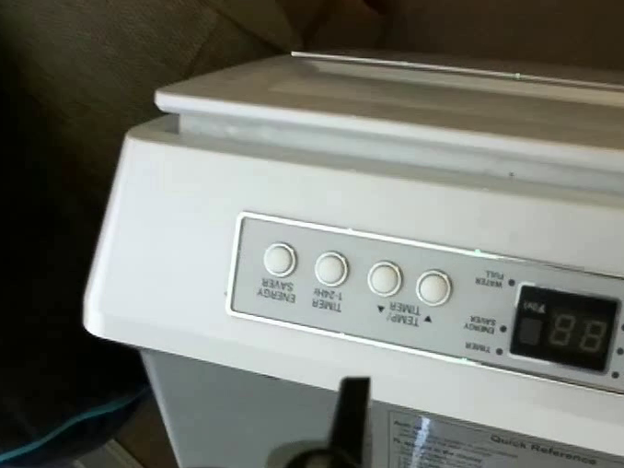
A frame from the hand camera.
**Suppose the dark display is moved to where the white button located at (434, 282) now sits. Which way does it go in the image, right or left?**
left

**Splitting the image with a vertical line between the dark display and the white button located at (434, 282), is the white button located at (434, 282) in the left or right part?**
left

